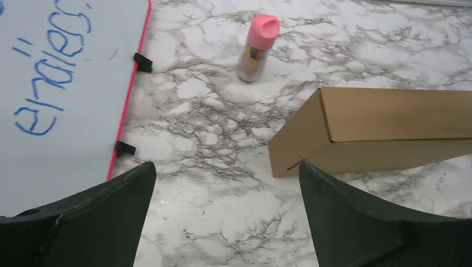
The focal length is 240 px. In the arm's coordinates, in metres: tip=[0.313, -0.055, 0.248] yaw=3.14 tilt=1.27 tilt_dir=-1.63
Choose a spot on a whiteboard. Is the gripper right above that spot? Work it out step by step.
Whiteboard: at (71, 40)
Where the gripper would land: (207, 207)
Gap right in the image ≈ -0.190 m
Gap up in the image ≈ 0.197 m
Image right, in the arm's axes = (cos(yaw), sin(yaw)) = (cos(3.14), sin(3.14)) = (-1.000, 0.002)
Image up, in the arm's axes = (-sin(yaw), cos(yaw)) = (-0.002, -1.000)
Move = gap right × image right + gap up × image up = -0.190 × (-1.000, 0.002) + 0.197 × (-0.002, -1.000) = (0.190, -0.197) m
New position = tip + move = (0.313, -0.055) + (0.190, -0.197) = (0.503, -0.252) m
Length of the move = √(0.190² + (-0.197)²) = 0.274 m
Lined up (within 0.02 m)? 0.274 ≥ 0.02, so no
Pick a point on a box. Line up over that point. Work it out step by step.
Box: at (359, 130)
Where the gripper would land: (207, 207)
Gap right in the image ≈ 0.135 m
Gap up in the image ≈ 0.054 m
Image right, in the arm's axes = (cos(yaw), sin(yaw)) = (cos(3.14), sin(3.14)) = (-1.000, 0.002)
Image up, in the arm's axes = (-sin(yaw), cos(yaw)) = (-0.002, -1.000)
Move = gap right × image right + gap up × image up = 0.135 × (-1.000, 0.002) + 0.054 × (-0.002, -1.000) = (-0.135, -0.054) m
New position = tip + move = (0.313, -0.055) + (-0.135, -0.054) = (0.178, -0.109) m
Length of the move = √((-0.135)² + (-0.054)²) = 0.145 m
Already lined up (within 0.02 m)? 0.145 ≥ 0.02, so no
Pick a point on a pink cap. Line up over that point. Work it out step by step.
Pink cap: at (264, 29)
Where the gripper would land: (207, 207)
Gap right in the image ≈ 0.063 m
Gap up in the image ≈ 0.225 m
Image right, in the arm's axes = (cos(yaw), sin(yaw)) = (cos(3.14), sin(3.14)) = (-1.000, 0.002)
Image up, in the arm's axes = (-sin(yaw), cos(yaw)) = (-0.002, -1.000)
Move = gap right × image right + gap up × image up = 0.063 × (-1.000, 0.002) + 0.225 × (-0.002, -1.000) = (-0.063, -0.225) m
New position = tip + move = (0.313, -0.055) + (-0.063, -0.225) = (0.250, -0.280) m
Length of the move = √((-0.063)² + (-0.225)²) = 0.234 m
Already lined up (within 0.02 m)? 0.234 ≥ 0.02, so no
